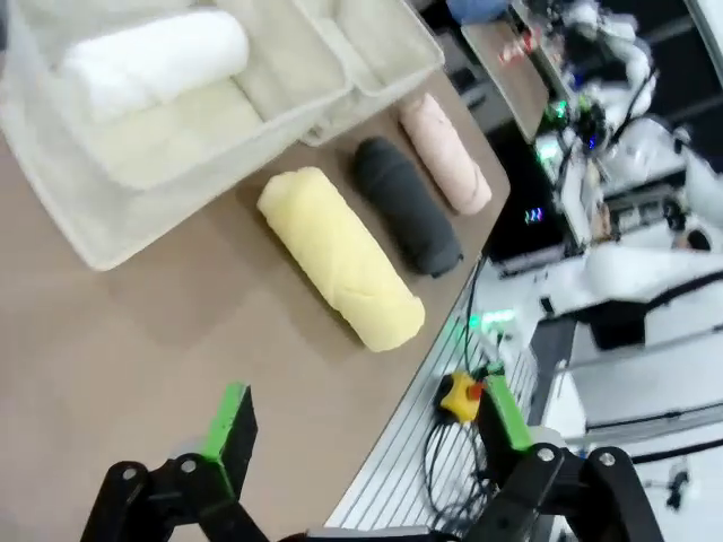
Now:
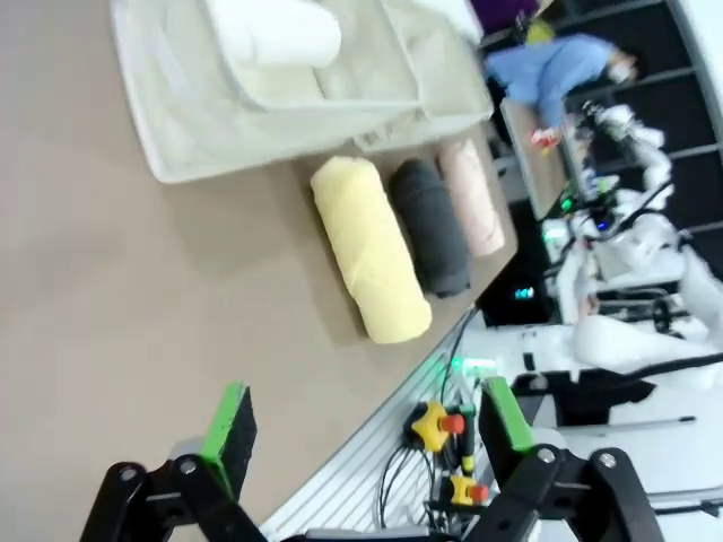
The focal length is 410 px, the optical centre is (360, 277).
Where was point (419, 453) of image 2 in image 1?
[456, 426]
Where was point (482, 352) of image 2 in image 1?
[499, 304]
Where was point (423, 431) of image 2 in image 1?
[453, 406]
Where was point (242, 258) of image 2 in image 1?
[206, 316]
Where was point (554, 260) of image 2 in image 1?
[553, 180]
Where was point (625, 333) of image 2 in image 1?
[637, 258]
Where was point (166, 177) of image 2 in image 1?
[103, 265]
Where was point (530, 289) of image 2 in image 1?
[538, 210]
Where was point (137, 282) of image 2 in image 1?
[108, 382]
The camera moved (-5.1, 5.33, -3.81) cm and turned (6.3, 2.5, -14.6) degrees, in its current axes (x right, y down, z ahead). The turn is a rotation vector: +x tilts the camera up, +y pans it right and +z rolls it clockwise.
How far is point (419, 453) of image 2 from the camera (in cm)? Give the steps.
Same point in image 1: (456, 426)
Lens distortion: too large to triangulate
Depth by eye: about 79.4 cm
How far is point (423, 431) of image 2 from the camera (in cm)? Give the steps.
Same point in image 1: (453, 406)
Lens distortion: too large to triangulate
Depth by eye: about 75.0 cm
